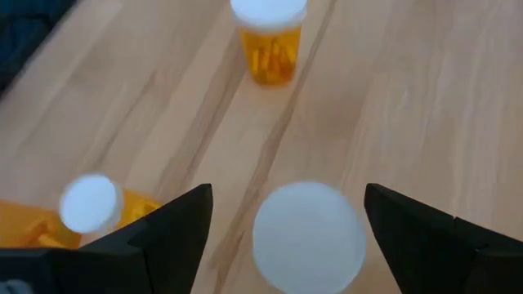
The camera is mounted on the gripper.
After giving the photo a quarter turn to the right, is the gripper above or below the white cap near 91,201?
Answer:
Below
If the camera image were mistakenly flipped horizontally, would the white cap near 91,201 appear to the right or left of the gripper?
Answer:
Right
